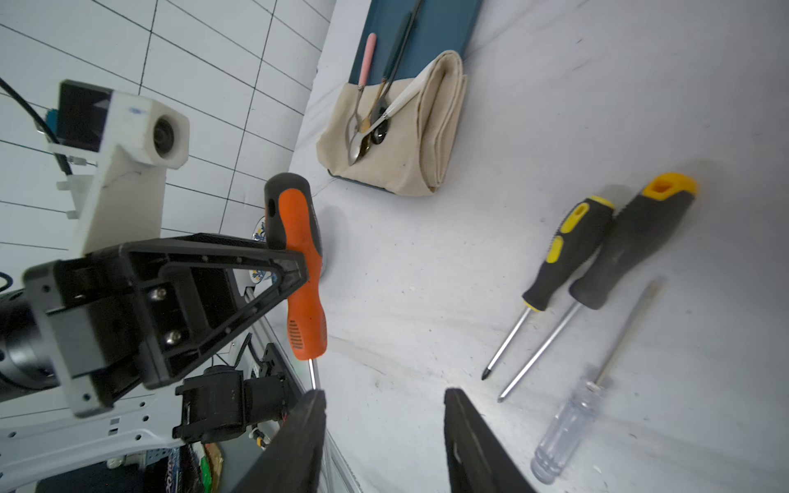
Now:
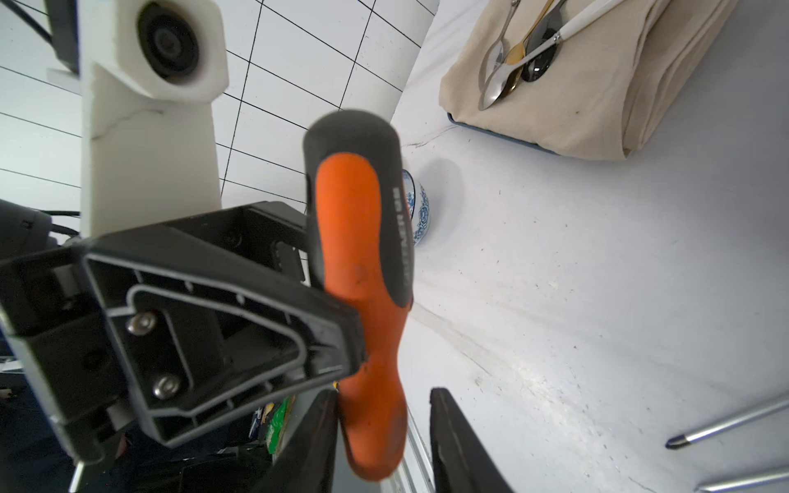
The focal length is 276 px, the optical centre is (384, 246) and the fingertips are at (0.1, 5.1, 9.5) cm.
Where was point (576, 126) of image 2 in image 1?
[404, 174]
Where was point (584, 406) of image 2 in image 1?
[441, 372]
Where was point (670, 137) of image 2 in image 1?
[452, 177]
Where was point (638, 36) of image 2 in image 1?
[416, 120]
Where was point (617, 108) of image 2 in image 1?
[417, 162]
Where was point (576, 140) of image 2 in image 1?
[403, 183]
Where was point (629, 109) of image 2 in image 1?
[424, 162]
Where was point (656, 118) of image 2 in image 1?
[442, 166]
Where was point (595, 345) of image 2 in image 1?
[440, 325]
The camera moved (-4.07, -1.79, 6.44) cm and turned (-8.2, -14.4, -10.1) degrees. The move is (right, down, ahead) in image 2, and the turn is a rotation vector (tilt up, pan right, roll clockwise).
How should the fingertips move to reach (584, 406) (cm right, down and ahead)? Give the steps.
Same point in image 1: (441, 372)
Lens distortion: small
Corrected for the turn = (441, 372) rotated by (8.2, 14.4, 10.1) degrees = (492, 349)
Shift in x = 492 - 584 = -92 px
Pixels from centre = 492 - 384 = 108 px
Depth = (focal length * move right - pixels from centre * move ahead) / shift = (276 * (-4.07) - 108 * 6.44) / (-92) = (-1123.32 - 695.52) / (-92) = -1818.84 / (-92) = 19.8 cm
Right of the camera ≈ 14.4 cm
Down from the camera ≈ 10.7 cm
From the fingertips = (right, down, depth) - fingertips = (14.4, 10.7, 19.8) - (0.1, 5.1, 9.5) = (14.3, 5.6, 10.3) cm
Between the fingers? no
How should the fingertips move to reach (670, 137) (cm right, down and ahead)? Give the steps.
Same point in image 1: (452, 177)
Lens distortion: small
Corrected for the turn = (452, 177) rotated by (8.2, 14.4, 10.1) degrees = (555, 145)
Shift in x = 555 - 670 = -115 px
Pixels from centre = 555 - 384 = 171 px
Depth = (focal length * move right - pixels from centre * move ahead) / shift = (276 * (-4.07) - 171 * 6.44) / (-115) = (-1123.32 - 1101.24) / (-115) = -2224.56 / (-115) = 19.3 cm
Right of the camera ≈ 20.1 cm
Down from the camera ≈ -7.2 cm
From the fingertips = (right, down, depth) - fingertips = (20.1, -7.2, 19.3) - (0.1, 5.1, 9.5) = (20.0, -12.3, 9.8) cm
Between the fingers? no
